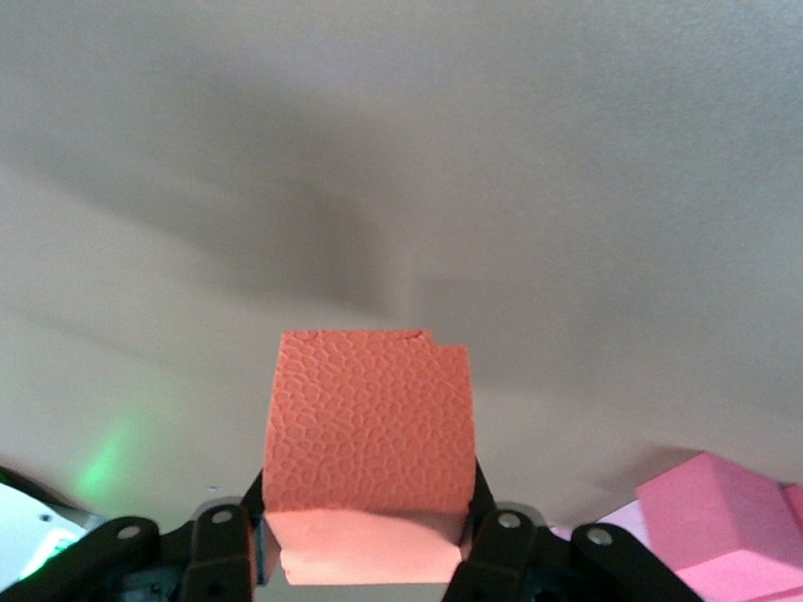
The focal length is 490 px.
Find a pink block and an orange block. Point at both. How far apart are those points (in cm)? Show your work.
Pink block: pixel (723, 527), depth ~ 27.0 cm
Orange block: pixel (369, 479), depth ~ 12.8 cm
Difference in the image plane ~ 20.3 cm
Depth difference = 27.0 - 12.8 = 14.2 cm
Straight-line distance = sqrt(difference in the image plane**2 + depth difference**2) = sqrt(20.3**2 + 14.2**2) = 24.8 cm
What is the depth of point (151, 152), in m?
0.20
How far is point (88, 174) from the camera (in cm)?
21.3
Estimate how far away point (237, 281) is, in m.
0.24
